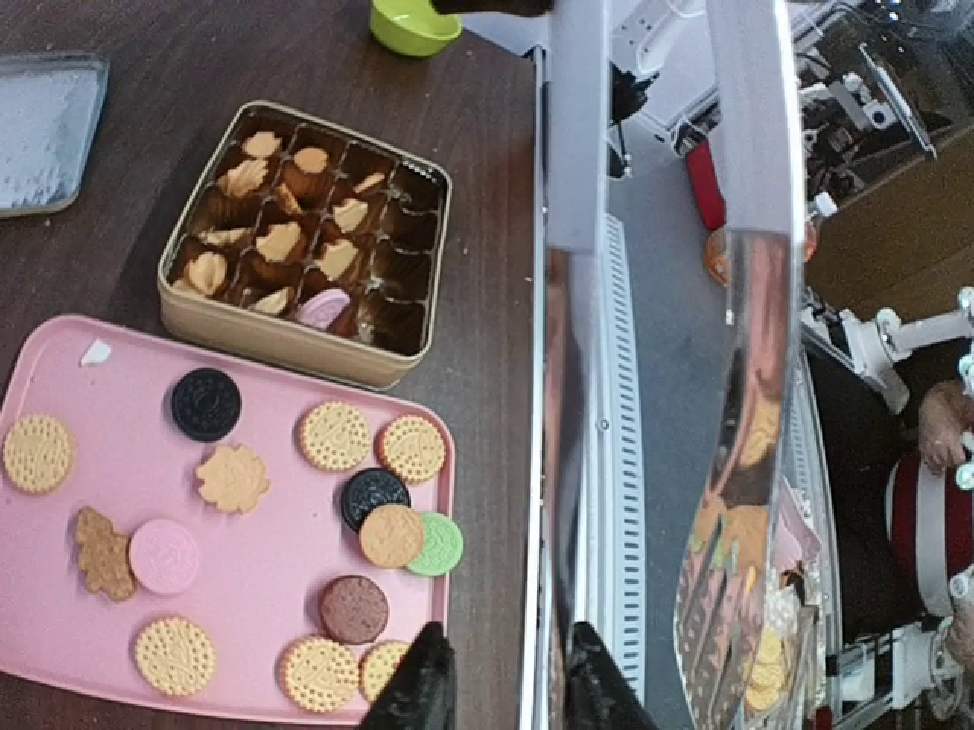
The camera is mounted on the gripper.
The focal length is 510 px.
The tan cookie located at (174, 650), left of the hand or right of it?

left

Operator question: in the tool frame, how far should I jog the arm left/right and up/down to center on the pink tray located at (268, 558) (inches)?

left by 5.7 in, down by 5.0 in

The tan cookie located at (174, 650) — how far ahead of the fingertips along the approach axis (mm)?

73 mm

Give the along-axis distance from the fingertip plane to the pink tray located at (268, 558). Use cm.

14.4 cm

